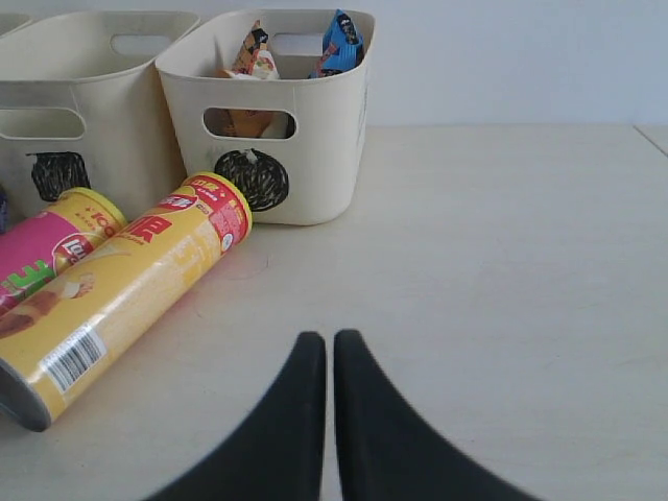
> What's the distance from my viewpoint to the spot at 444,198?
52.7 cm
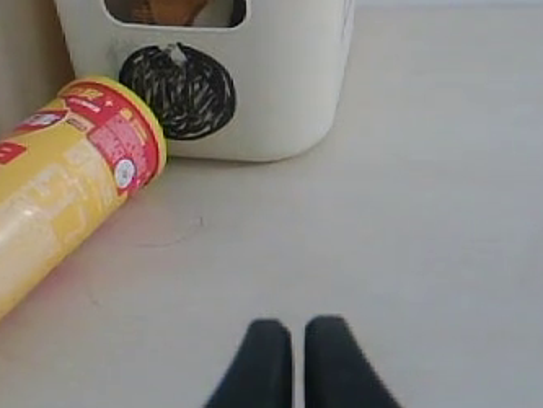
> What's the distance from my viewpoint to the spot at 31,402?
35.3 cm
